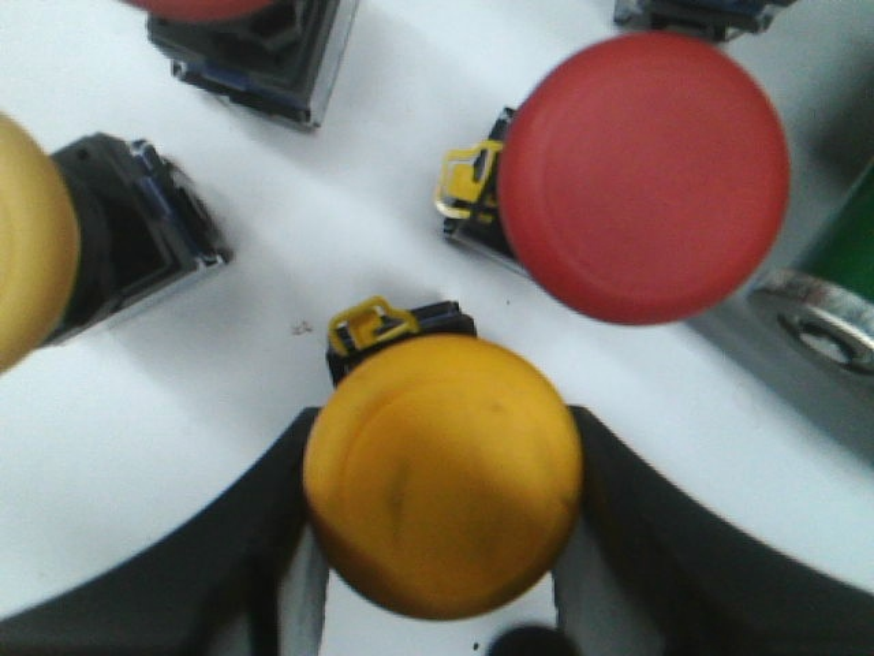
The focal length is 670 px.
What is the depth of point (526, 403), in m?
0.095
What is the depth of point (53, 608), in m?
0.063
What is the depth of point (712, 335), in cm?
16.7
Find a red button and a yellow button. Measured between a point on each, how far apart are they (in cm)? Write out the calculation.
Red button: at (645, 171), depth ≈ 8.7 cm
Yellow button: at (444, 461), depth ≈ 9.1 cm
Gap across the image ≈ 4.6 cm
Depth gap = 9.1 − 8.7 = 0.4 cm
Straight-line distance = √(gap across the image² + depth gap²) = √(4.6² + 0.4²) = 4.6 cm
